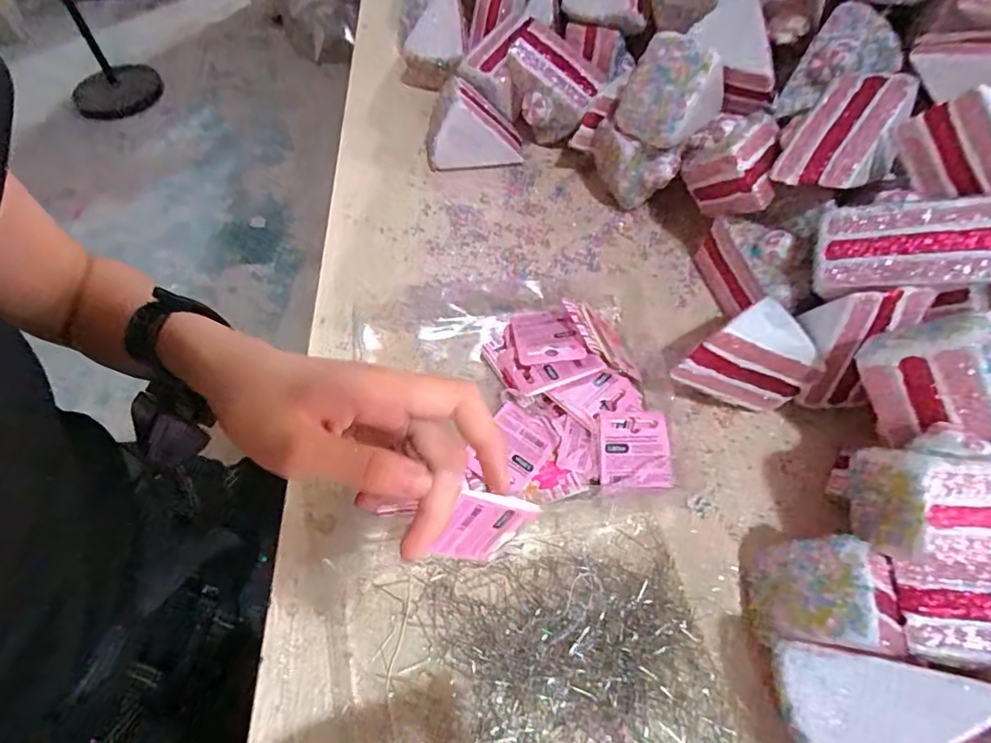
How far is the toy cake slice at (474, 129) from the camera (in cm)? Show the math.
Edges: (426, 143), (522, 143)
Real size ≈ 8.8 cm
Apparent size = 522 - 426 = 96 px
Focal length ≈ 530 px
Distance from the camera = focal length × real size / apparent size = 530 × 8.8 / 96 = 48.6 cm
